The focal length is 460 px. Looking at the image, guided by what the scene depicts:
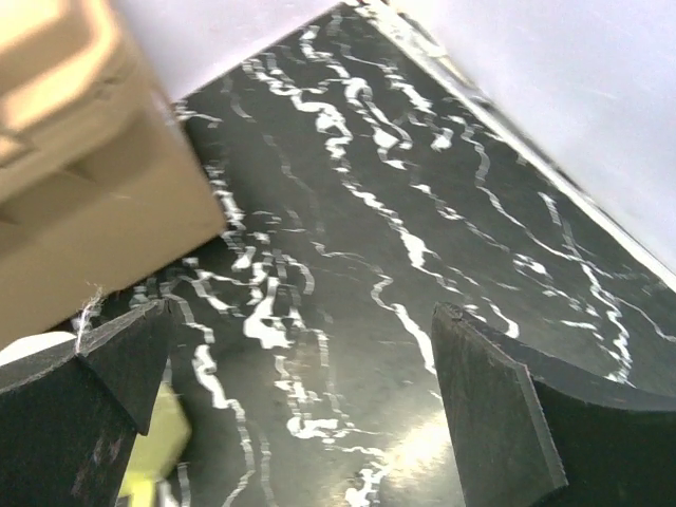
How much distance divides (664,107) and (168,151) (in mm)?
293

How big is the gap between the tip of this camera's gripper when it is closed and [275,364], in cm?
18.8

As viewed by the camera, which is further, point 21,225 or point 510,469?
point 21,225

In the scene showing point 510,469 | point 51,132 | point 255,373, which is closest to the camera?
point 510,469

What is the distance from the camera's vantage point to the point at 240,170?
42.1 cm

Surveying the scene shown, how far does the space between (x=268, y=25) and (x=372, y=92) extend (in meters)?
0.159

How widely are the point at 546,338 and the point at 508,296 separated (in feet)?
0.116

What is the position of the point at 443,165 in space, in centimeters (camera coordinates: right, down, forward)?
(8.4, -7.1, 37.1)

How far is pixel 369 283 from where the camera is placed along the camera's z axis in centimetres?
33.7

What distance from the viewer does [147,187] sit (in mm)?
302

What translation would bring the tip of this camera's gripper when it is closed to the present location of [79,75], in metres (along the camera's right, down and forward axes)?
(-0.112, -0.105, 0.068)

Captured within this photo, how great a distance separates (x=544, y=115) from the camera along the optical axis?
1.176ft

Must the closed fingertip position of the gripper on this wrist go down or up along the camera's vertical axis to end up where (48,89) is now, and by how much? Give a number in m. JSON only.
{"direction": "up", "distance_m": 0.098}

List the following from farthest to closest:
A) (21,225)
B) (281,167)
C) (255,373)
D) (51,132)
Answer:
1. (281,167)
2. (255,373)
3. (21,225)
4. (51,132)

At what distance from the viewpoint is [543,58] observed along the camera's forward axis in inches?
12.87

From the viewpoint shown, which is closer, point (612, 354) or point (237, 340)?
point (612, 354)

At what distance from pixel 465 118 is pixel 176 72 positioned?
301 millimetres

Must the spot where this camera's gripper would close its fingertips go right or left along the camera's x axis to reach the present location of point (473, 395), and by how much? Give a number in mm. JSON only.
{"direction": "right", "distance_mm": 45}

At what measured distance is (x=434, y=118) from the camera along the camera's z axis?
1.298 ft

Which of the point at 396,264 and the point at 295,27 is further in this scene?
the point at 295,27

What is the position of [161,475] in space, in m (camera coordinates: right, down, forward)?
(-0.114, 0.143, 0.287)

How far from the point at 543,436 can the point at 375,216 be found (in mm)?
293

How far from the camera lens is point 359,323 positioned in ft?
1.063

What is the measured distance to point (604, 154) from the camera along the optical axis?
32.2 cm

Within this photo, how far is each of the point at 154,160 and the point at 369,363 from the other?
19.4 centimetres

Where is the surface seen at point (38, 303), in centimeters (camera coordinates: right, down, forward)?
(-23.1, 3.9, 34.2)

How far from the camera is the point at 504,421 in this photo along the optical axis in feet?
0.302
